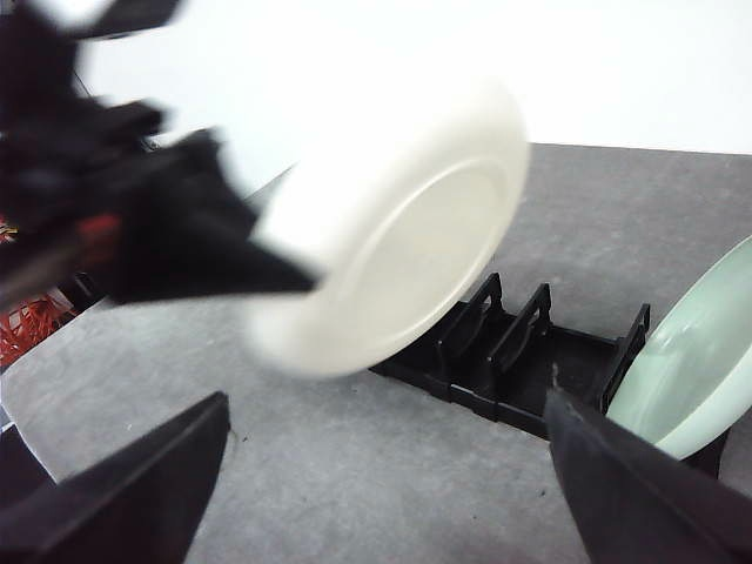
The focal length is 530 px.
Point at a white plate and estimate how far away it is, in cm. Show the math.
Position in the image: (397, 210)
Opposite edges: (262, 354), (508, 95)
Span in pixels = sqrt((508 - 262)**2 + (354 - 95)**2) = 357 px
Physical span ~ 19.1 cm
Distance from the camera = focal length * physical span / span in pixels = 530 * 19.1 / 357 = 28.4 cm
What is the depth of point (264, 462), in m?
0.516
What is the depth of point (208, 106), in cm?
141.5
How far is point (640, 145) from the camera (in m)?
0.747
